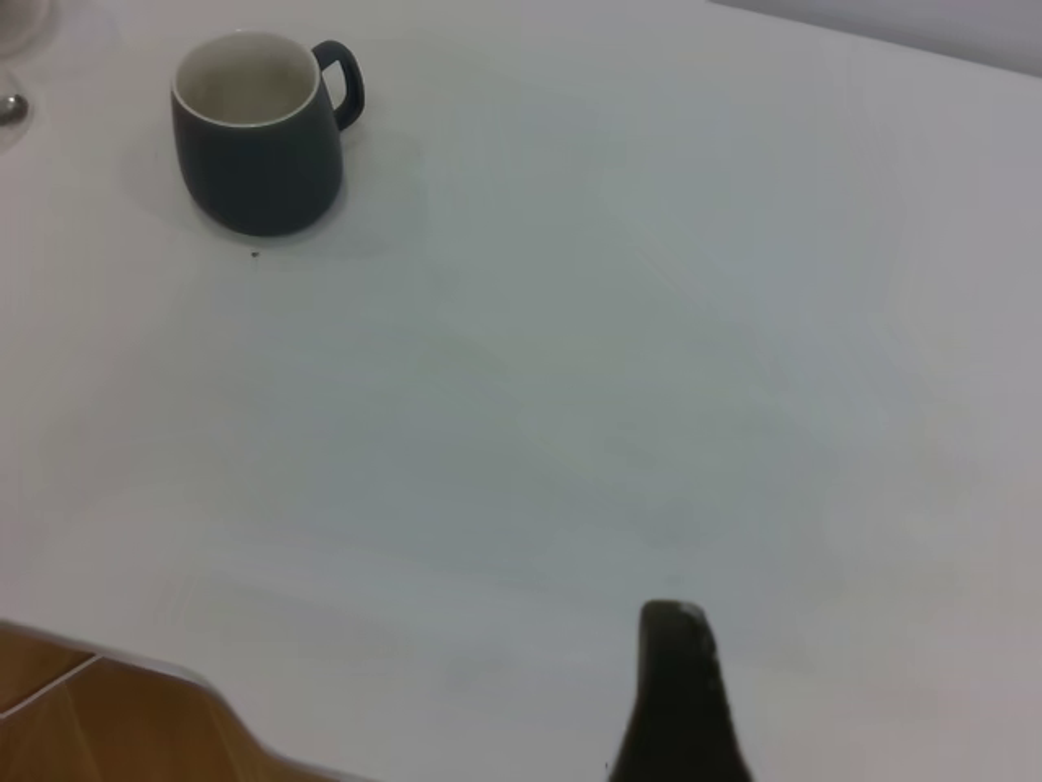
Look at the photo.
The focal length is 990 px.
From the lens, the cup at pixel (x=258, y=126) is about 53.0cm away.
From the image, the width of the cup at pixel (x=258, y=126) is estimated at 9.4cm.
